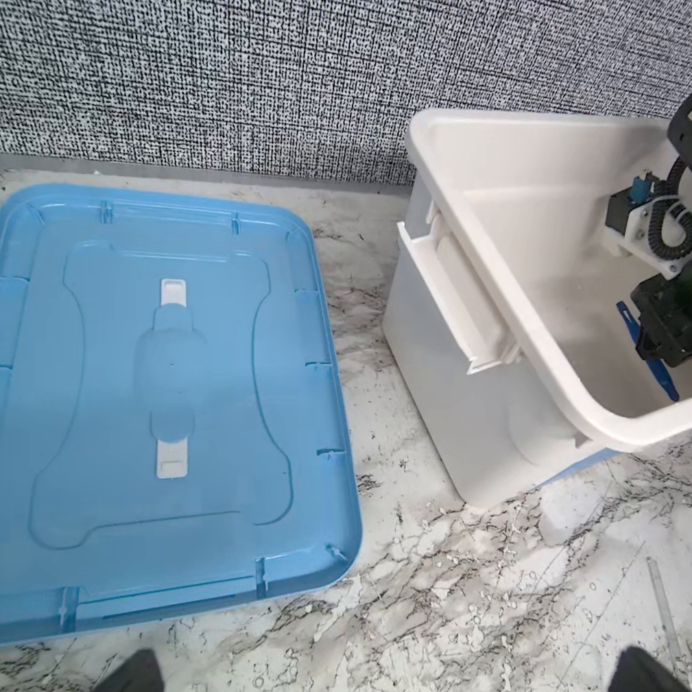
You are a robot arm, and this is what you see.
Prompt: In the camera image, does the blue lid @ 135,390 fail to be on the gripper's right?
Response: Yes

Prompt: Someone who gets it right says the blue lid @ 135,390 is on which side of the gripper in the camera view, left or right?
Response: Left

